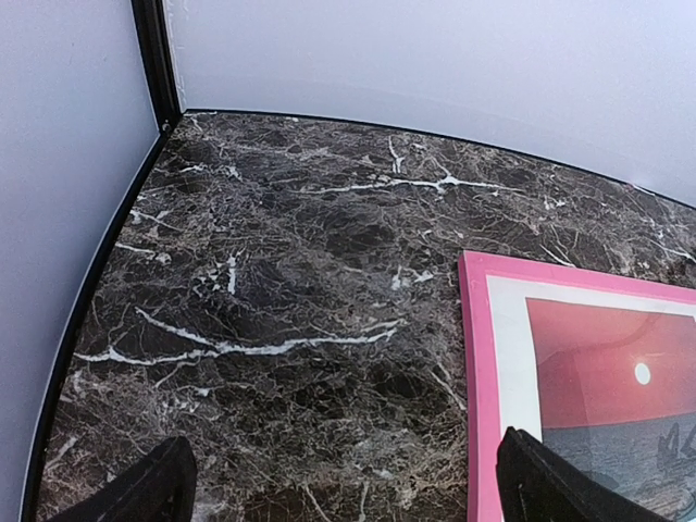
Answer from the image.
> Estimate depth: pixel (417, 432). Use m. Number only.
0.263
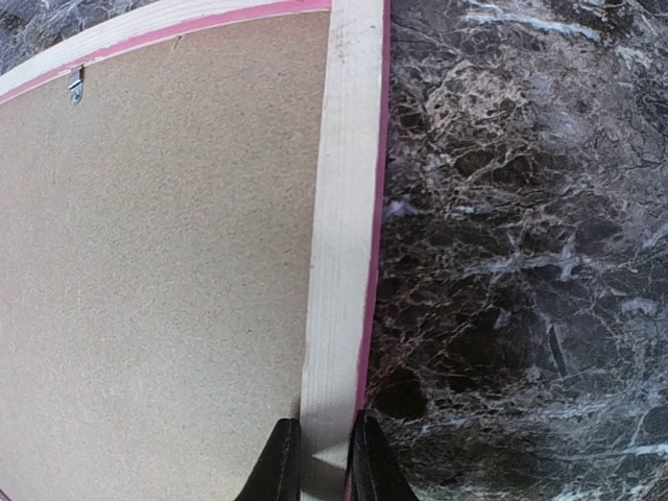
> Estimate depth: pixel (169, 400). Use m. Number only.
0.108
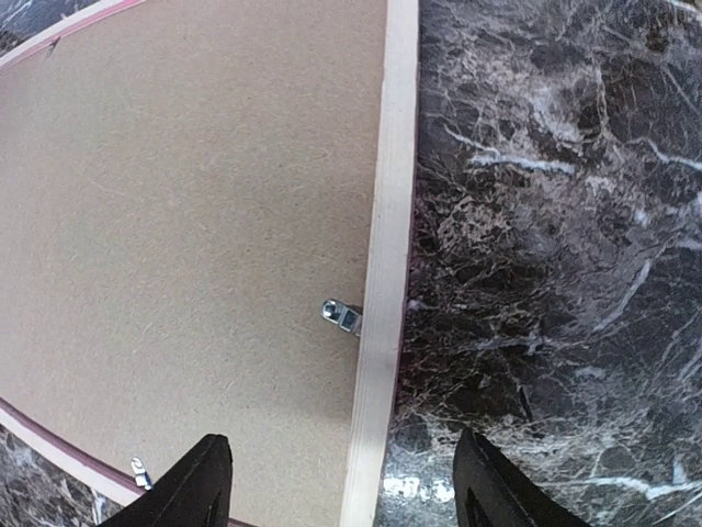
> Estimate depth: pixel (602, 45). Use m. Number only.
0.139
